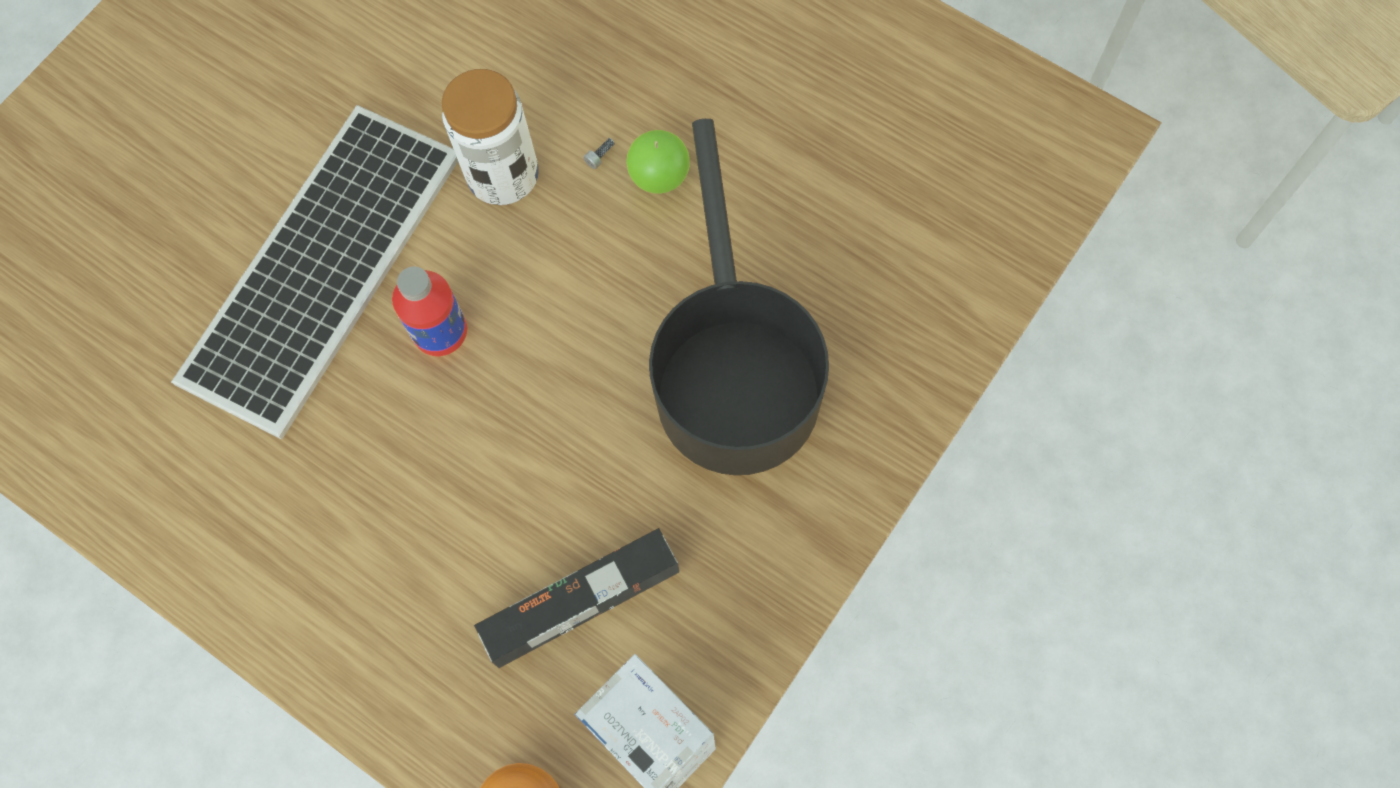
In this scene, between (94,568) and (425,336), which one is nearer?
(425,336)

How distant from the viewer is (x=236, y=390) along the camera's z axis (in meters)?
1.360

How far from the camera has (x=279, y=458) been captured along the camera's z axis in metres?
1.353

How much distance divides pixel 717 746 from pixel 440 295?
50.0 cm

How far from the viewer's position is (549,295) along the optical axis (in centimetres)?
140.5

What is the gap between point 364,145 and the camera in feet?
4.755

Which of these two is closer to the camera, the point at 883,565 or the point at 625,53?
the point at 625,53

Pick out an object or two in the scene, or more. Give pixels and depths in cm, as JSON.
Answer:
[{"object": "pot", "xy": [735, 356], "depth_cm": 137.4}, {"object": "jar", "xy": [490, 136], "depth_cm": 131.0}]

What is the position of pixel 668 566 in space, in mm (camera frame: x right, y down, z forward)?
(-29, 161, 1263)

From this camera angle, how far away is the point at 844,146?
1.455 meters

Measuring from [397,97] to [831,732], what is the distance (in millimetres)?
1207

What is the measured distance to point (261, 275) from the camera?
55.18 inches

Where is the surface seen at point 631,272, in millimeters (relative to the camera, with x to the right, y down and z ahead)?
(-72, -127, 1412)

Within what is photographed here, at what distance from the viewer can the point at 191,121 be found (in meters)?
1.484

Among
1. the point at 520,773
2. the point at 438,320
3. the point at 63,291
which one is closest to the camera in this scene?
the point at 520,773

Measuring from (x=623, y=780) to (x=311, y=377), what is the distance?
0.507m

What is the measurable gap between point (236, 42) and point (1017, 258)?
0.894 meters

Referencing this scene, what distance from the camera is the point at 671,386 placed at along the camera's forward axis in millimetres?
1365
